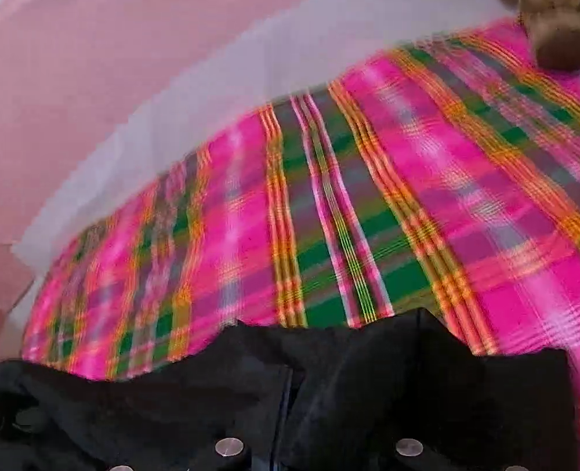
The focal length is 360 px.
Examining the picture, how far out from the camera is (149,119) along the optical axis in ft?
2.20

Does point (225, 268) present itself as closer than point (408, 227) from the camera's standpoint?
No

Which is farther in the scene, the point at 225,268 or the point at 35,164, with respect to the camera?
the point at 35,164

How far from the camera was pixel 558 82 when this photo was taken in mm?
342

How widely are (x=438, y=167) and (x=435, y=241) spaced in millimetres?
107

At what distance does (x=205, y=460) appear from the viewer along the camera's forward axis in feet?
0.23

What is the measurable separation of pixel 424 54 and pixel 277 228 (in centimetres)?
39.2

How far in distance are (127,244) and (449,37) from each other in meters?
0.68

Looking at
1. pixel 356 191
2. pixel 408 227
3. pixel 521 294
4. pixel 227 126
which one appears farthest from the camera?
pixel 227 126

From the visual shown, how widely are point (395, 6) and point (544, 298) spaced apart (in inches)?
22.42

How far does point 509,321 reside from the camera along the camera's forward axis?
0.20 m

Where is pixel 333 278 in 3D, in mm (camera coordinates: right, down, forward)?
(40, 39, 320)

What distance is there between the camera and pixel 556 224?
0.23m

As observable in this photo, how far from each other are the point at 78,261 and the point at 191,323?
0.50 meters

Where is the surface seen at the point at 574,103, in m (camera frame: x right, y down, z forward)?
(0.328, -0.175, 0.305)

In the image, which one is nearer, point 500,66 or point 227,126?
point 500,66

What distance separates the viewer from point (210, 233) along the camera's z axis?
483 millimetres

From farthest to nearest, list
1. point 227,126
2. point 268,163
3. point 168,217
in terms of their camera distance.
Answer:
point 227,126, point 168,217, point 268,163

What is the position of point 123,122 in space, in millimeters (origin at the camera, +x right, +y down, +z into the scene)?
(-347, -247, 668)

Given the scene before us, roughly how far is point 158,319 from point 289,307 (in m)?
0.20

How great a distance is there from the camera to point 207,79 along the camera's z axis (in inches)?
24.78

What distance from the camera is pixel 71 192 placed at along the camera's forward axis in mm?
764

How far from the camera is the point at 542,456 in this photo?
115 millimetres
